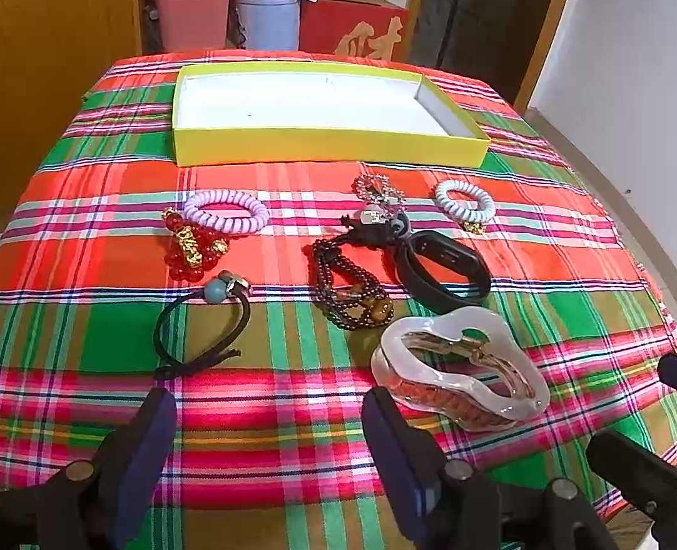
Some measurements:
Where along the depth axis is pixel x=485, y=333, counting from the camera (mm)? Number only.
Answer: 183
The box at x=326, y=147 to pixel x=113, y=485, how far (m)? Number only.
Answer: 0.278
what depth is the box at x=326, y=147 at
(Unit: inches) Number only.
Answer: 11.6
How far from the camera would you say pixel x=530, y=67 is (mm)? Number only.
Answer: 1070
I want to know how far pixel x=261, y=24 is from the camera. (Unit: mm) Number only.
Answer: 919
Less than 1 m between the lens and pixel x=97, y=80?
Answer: yes
